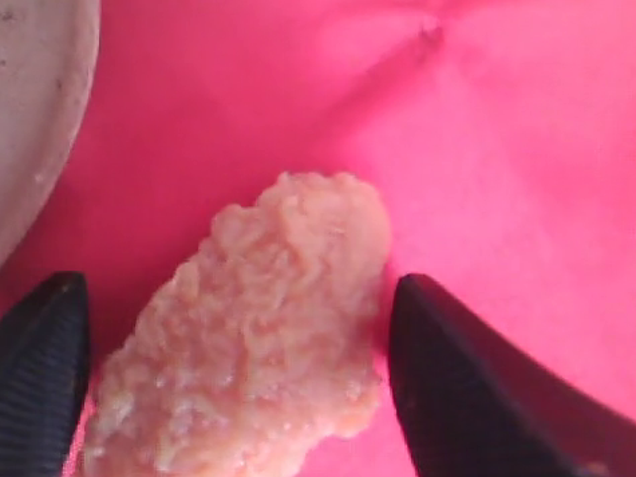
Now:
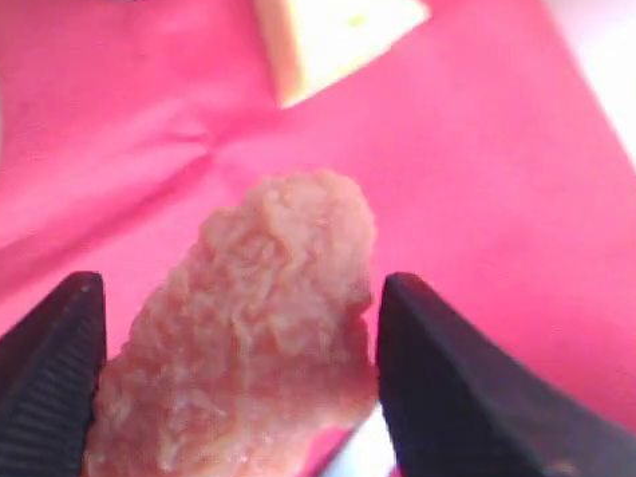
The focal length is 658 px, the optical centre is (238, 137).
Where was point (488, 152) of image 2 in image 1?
out of view
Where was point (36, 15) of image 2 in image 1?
out of view
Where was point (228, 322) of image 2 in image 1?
moved
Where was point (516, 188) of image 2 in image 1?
out of view
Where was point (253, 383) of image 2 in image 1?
moved
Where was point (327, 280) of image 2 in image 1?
moved
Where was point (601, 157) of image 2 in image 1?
out of view
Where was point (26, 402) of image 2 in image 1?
on the gripper
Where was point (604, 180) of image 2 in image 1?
out of view
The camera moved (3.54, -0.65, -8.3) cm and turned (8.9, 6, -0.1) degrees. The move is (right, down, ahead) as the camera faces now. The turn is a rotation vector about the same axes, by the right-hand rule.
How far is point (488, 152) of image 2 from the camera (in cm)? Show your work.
Same point in image 1: out of view, so can't triangulate
Depth ≈ 24.0 cm
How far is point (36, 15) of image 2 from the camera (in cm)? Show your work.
Same point in image 1: out of view, so can't triangulate
Depth ≈ 22.8 cm
